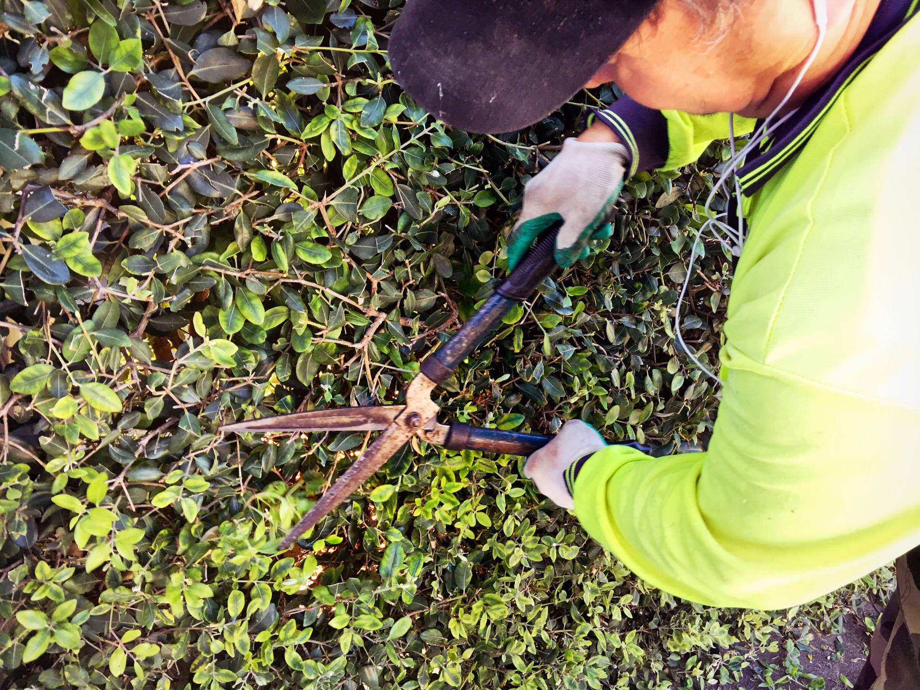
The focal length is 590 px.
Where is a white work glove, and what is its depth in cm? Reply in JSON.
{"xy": [571, 200], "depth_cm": 66.7}
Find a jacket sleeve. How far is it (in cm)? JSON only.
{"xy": [667, 132], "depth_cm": 70.0}
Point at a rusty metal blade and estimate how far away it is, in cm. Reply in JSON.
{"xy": [323, 420], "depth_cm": 63.0}
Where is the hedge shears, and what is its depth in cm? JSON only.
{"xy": [420, 399], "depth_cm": 65.4}
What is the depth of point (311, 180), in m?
0.63
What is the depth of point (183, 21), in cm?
52.5
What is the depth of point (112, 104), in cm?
51.7
